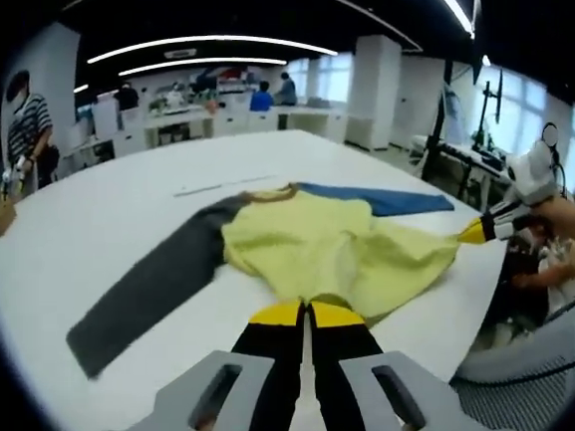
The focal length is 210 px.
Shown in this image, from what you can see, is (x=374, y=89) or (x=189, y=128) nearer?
(x=374, y=89)

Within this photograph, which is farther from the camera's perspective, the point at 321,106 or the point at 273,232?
the point at 321,106

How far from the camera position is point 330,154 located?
78.0 cm

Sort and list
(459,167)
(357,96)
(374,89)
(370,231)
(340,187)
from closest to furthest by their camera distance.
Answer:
(370,231) → (340,187) → (459,167) → (374,89) → (357,96)

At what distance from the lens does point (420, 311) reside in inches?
8.41

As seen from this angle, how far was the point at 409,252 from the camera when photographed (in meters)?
0.264

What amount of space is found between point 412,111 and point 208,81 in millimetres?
5007

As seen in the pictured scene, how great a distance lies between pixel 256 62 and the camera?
470.7 cm

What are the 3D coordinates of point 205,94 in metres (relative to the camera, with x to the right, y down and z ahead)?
(-2.107, -3.017, 4.390)

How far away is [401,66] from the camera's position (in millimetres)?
3328

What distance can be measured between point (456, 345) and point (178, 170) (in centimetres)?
77.5

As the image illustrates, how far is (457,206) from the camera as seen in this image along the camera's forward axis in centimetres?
47.0

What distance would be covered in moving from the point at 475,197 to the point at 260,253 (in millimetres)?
2314

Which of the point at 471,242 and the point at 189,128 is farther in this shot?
the point at 189,128

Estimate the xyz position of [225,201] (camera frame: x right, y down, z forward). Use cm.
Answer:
(-12.9, -2.9, 42.8)

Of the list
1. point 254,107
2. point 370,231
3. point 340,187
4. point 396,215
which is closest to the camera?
point 370,231

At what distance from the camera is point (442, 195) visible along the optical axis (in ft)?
1.699

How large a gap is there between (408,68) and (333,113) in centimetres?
264.0

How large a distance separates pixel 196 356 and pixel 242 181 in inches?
17.12

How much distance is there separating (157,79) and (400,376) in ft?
20.317

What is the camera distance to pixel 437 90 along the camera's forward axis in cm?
286.8

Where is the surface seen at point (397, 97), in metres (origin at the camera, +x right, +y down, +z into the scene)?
(2.249, -2.506, 3.490)

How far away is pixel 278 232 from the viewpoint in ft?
1.071
